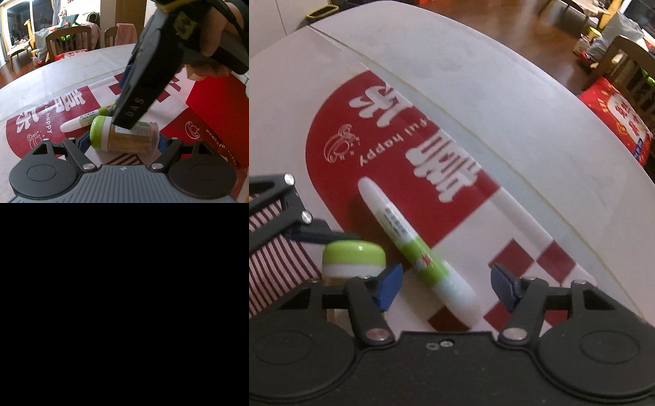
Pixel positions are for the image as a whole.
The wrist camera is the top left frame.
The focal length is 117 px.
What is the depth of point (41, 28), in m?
2.728
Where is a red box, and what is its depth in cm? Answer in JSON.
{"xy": [218, 112], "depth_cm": 15.2}
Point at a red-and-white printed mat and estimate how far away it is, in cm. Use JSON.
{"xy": [46, 125], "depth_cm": 17.0}
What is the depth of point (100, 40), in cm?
177.9
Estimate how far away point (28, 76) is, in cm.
27.8
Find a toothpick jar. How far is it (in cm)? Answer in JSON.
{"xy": [126, 136], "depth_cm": 12.1}
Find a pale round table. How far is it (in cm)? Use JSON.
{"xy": [70, 70], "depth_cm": 29.6}
